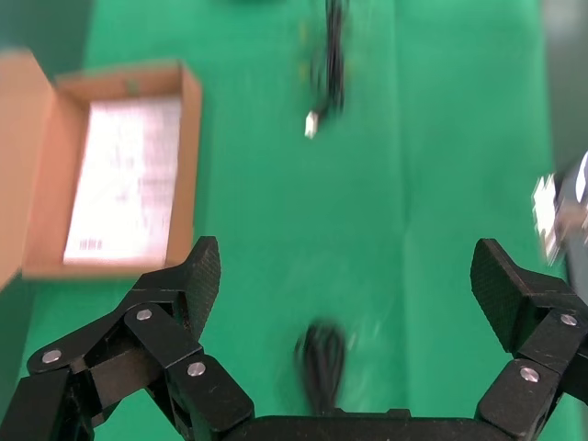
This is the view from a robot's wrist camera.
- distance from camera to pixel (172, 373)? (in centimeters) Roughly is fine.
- 9cm
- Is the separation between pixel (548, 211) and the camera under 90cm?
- yes
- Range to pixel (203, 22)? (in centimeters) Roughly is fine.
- 53cm
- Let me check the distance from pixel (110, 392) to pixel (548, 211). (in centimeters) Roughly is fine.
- 41cm
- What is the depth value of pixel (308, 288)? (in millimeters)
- 414mm
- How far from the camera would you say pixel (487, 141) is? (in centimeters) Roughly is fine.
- 41cm
